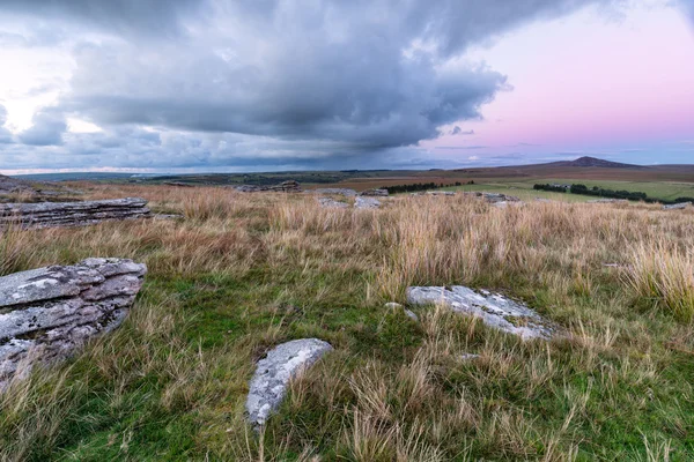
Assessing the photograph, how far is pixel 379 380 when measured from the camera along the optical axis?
206 cm

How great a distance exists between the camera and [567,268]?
200 inches

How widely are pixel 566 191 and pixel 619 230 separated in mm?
32785

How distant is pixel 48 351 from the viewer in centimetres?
219

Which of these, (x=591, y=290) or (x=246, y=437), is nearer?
(x=246, y=437)

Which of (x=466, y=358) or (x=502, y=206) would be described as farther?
(x=502, y=206)

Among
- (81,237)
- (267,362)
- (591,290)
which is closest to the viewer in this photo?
(267,362)

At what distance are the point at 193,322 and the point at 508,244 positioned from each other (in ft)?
16.9

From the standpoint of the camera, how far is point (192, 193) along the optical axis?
1528cm

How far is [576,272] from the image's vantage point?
15.1 ft

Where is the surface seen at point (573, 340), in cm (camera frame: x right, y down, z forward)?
(200, 97, 270)

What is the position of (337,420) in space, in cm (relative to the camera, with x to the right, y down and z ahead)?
(-6, 114, 183)

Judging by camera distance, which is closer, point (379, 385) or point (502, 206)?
point (379, 385)

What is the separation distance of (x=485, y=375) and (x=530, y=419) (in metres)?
0.38

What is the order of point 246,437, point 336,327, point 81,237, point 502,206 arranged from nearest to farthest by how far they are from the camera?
point 246,437 → point 336,327 → point 81,237 → point 502,206

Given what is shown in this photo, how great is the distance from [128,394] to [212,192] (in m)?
13.8

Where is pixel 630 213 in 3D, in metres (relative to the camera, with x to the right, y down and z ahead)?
(10.83, -0.68, 11.62)

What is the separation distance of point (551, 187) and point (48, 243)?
43.9 meters

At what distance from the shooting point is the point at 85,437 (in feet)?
5.57

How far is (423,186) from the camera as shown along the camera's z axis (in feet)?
146

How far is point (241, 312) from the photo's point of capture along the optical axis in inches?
129

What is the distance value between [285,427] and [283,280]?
8.45 feet

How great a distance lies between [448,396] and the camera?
205 cm
